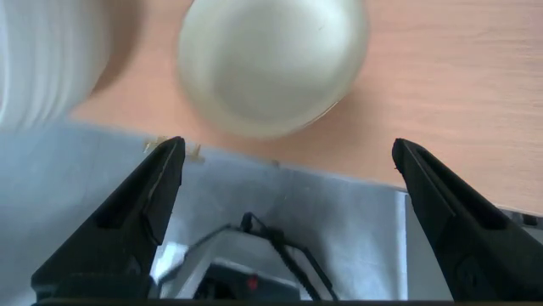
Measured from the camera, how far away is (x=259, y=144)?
9.12 inches

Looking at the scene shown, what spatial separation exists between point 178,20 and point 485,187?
0.301 m

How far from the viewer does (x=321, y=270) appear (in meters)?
0.769

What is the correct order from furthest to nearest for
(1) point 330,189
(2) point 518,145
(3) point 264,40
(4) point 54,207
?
(1) point 330,189, (4) point 54,207, (3) point 264,40, (2) point 518,145

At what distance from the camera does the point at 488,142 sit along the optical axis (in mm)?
195

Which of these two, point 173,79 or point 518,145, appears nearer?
point 518,145

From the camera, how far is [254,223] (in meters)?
0.839

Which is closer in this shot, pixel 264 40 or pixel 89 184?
pixel 264 40

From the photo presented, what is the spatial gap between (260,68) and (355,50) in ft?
0.266

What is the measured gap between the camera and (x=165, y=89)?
26.4cm

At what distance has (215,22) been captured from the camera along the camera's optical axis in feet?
0.875

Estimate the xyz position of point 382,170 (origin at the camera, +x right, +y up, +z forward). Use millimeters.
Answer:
(82, -13, 206)

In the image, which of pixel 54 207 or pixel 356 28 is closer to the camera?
pixel 356 28

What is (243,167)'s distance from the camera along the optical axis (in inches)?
39.91

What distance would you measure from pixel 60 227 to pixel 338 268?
80.2cm

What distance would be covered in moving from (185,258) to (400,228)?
67.4 cm

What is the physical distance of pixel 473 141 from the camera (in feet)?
0.648

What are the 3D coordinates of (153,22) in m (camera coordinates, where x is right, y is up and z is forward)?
(-0.122, 0.135, 0.285)

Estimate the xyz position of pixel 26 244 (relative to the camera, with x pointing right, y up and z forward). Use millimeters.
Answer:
(-532, -199, 599)

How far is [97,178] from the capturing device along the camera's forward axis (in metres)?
0.728

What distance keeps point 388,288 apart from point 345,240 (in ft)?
0.633

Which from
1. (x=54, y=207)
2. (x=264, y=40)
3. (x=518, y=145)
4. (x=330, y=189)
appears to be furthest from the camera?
(x=330, y=189)

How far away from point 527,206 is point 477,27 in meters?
0.136
